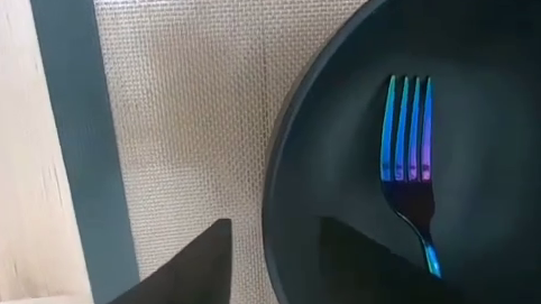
Depth reading at the spot at pixel x=33, y=102? -> Close to 15.4cm.
Depth estimate for the spot at pixel x=72, y=195, please. -> Maybe 16.7cm.
Are the camera and the fork seen at x=406, y=123 separated by more than 9cm? True or false? -> True
So how far away from us is the black bowl seen at x=516, y=135 in this picture? -> Estimated at 16.2cm.
what depth is the spot at pixel x=349, y=229 at -> That's 9.6cm.
Taking depth into account, what's the distance between the black bowl seen at x=516, y=135 and the fork seen at x=406, y=123? -> ~5.0cm
Give me the depth of the spot at pixel x=129, y=144. -> Approximately 16.7cm.
Camera distance of the spot at pixel x=122, y=57? -> 15.8cm from the camera.
